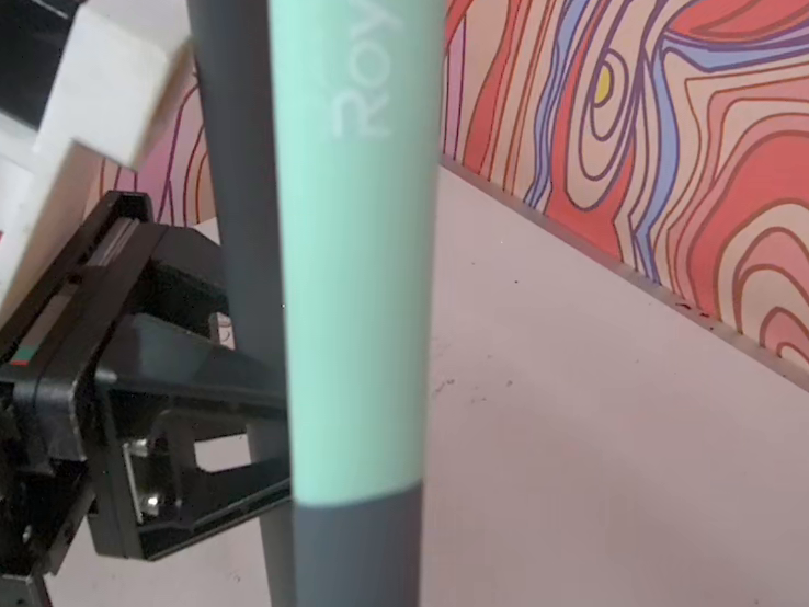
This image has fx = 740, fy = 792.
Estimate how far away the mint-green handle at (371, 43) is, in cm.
5.3
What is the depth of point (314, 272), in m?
0.06
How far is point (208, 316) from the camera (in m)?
0.22
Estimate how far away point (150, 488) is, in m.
0.20
